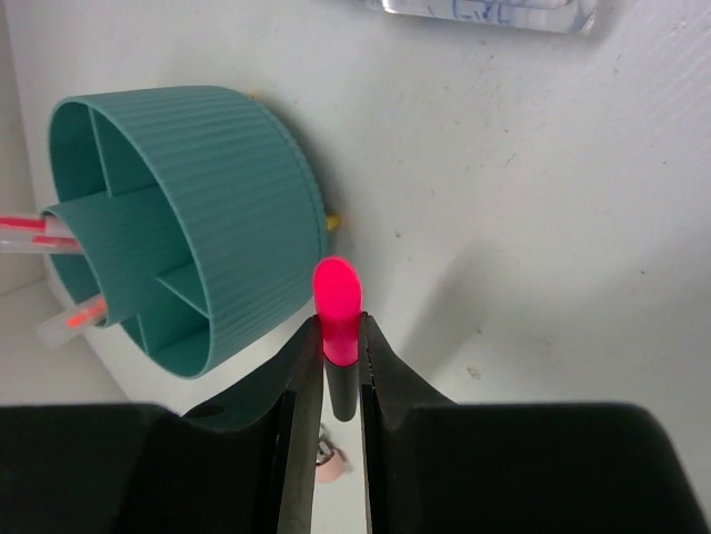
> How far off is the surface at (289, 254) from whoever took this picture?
Roughly 21.1cm
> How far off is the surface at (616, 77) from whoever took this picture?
Roughly 14.4cm
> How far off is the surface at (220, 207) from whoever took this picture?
Roughly 17.9cm
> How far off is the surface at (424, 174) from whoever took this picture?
Roughly 20.3cm
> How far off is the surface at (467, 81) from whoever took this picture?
Roughly 17.5cm
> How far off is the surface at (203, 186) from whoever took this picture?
Roughly 17.6cm
